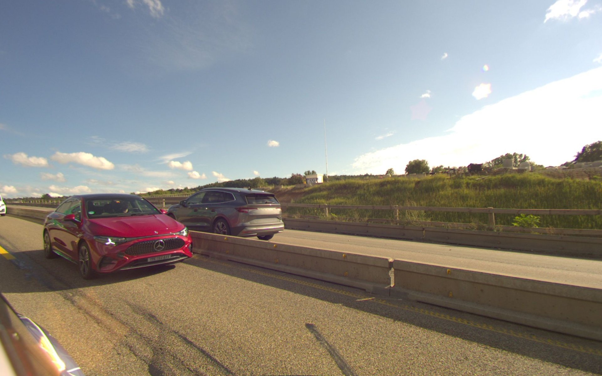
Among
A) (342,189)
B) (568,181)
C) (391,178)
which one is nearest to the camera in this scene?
(568,181)

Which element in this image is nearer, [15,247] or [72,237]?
[72,237]

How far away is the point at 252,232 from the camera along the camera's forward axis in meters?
7.72

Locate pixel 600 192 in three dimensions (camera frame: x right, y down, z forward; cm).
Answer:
(3118, 54, 3209)

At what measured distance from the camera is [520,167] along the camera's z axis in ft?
153

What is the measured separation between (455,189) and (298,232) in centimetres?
4165

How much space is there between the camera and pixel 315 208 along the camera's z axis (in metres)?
7.80

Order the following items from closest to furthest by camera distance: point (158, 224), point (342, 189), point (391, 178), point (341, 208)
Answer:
point (158, 224) < point (341, 208) < point (391, 178) < point (342, 189)

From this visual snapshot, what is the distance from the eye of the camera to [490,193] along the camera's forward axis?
3878cm

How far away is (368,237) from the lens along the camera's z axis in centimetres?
1194

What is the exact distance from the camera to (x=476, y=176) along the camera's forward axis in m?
44.8

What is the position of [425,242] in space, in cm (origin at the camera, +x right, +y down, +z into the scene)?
(439, 184, 1064)

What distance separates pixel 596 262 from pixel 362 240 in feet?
18.9

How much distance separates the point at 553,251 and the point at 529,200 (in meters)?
32.7

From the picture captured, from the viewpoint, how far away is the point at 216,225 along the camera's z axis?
28.5 feet

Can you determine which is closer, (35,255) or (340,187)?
(35,255)

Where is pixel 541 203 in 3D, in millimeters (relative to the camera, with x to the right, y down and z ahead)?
(26654, 1724, 33976)

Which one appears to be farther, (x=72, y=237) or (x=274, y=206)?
(x=274, y=206)

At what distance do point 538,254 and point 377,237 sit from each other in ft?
16.0

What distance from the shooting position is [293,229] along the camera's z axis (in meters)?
7.23

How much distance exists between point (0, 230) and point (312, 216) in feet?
47.9

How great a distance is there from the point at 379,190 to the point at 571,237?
43.9 m

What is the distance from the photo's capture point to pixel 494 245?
9696 mm
